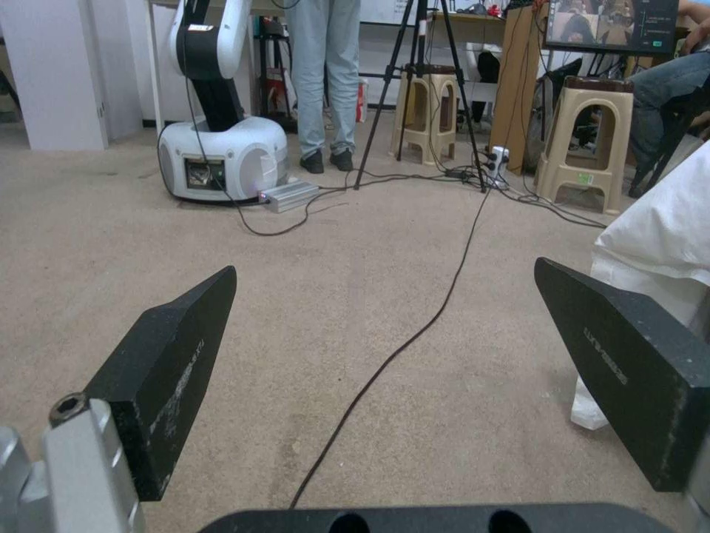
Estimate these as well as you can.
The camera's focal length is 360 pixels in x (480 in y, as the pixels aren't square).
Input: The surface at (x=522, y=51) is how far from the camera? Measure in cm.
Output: 219.3 centimeters
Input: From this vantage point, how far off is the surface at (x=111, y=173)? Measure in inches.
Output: 70.3 inches
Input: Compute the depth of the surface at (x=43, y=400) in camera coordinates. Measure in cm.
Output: 66.6 centimeters
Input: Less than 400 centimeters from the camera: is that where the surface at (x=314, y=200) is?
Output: yes
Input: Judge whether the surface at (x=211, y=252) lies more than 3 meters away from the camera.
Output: no
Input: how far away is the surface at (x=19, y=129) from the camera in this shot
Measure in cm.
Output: 244.5 centimeters
